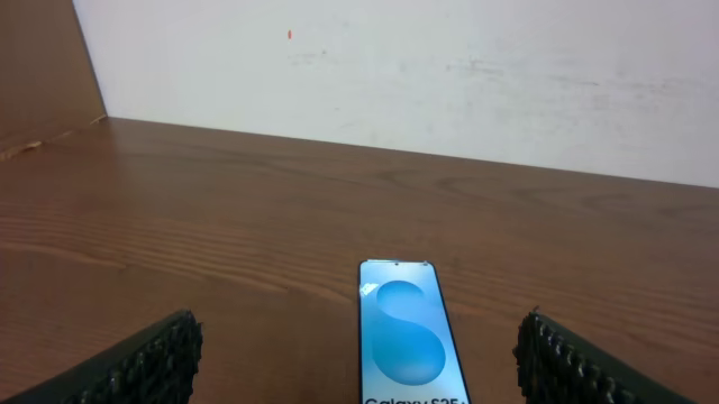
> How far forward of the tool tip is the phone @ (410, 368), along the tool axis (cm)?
Around 11.5 cm
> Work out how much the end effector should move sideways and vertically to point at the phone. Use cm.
3.6 cm right / 15.4 cm down
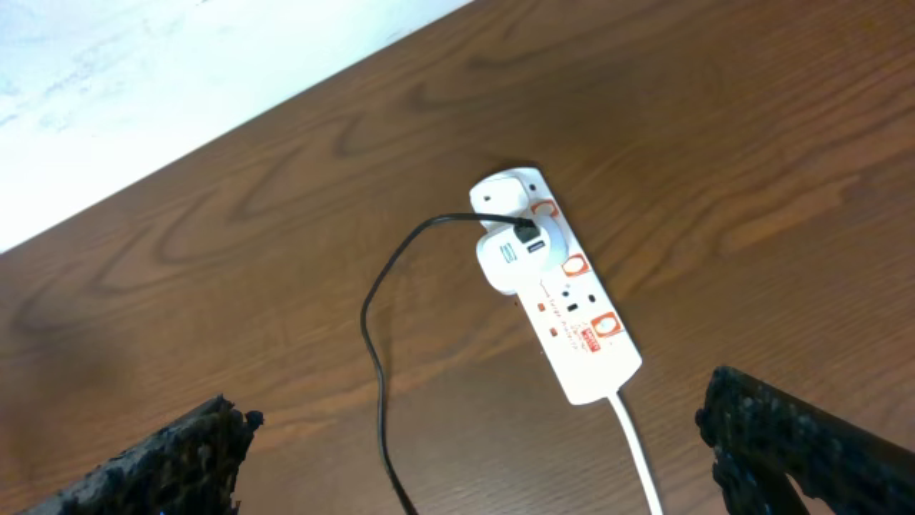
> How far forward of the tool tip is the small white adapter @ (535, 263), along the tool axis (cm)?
Around 25.7 cm
